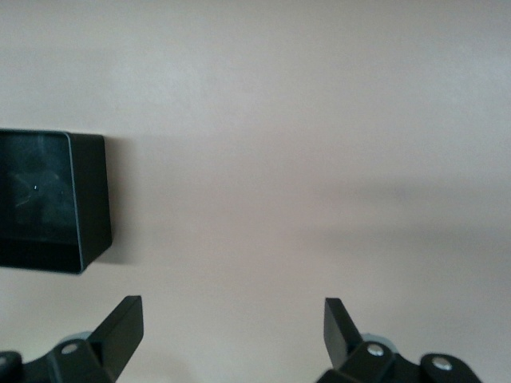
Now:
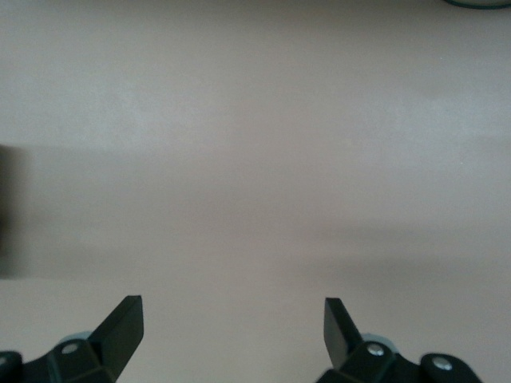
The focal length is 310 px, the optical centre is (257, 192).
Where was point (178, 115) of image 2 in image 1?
[283, 95]
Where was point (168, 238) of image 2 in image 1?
[273, 225]
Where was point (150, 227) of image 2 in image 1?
[254, 215]
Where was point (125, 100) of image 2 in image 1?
[227, 83]
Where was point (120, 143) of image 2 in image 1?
[222, 128]
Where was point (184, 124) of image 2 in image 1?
[289, 105]
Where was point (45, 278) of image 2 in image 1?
[153, 264]
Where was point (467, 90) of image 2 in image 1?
out of view
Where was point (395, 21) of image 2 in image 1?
out of view
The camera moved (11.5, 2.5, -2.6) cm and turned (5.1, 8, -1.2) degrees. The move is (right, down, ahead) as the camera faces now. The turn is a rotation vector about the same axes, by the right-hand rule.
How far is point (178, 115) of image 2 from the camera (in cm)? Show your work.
Match in image 1: (283, 95)
Lens distortion: small
With the camera's turn undone = (283, 95) rotated by (-5.1, -8, 1.2) degrees = (241, 125)
Parallax in x = 241 − 178 = 63 px
Pixels from centre = 241 − 257 = -16 px
Depth = (focal length × move right − pixels from centre × move ahead) / parallax = (310 × 11.5 − (-16) × (-2.6)) / 63 = (3565 − 41.6) / 63 = 3523.4 / 63 = 55.9 cm
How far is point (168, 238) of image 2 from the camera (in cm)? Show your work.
Match in image 1: (273, 225)
Lens distortion: small
With the camera's turn undone = (273, 225) rotated by (-5.1, -8, 1.2) degrees = (229, 253)
Parallax in x = 229 − 168 = 61 px
Pixels from centre = 229 − 257 = -28 px
Depth = (focal length × move right − pixels from centre × move ahead) / parallax = (310 × 11.5 − (-28) × (-2.6)) / 61 = (3565 − 72.8) / 61 = 3492.2 / 61 = 57.2 cm
